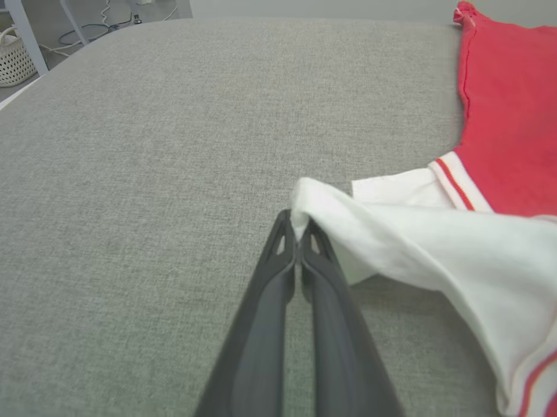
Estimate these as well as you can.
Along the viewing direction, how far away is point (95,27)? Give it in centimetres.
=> 129.7 centimetres
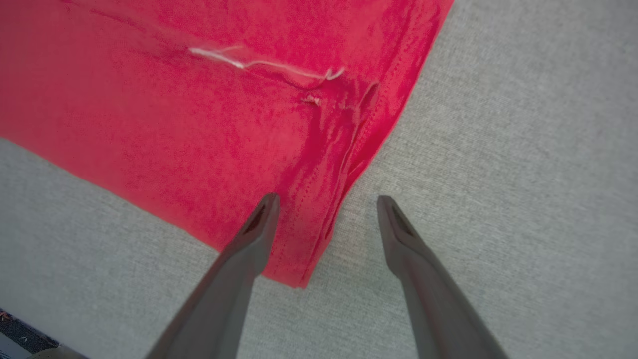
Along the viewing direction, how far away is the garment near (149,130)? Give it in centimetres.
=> 12.2 centimetres
